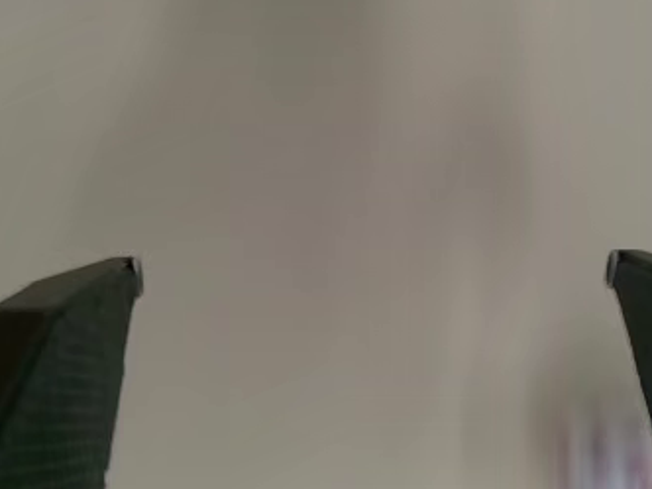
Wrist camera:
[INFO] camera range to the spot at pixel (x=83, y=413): 80 millimeters
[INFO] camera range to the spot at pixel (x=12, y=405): 65 millimeters
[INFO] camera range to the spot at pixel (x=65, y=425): 75 millimeters
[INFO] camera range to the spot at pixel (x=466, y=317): 136 millimeters
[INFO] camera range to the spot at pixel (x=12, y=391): 66 millimeters
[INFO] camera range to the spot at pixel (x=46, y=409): 70 millimeters
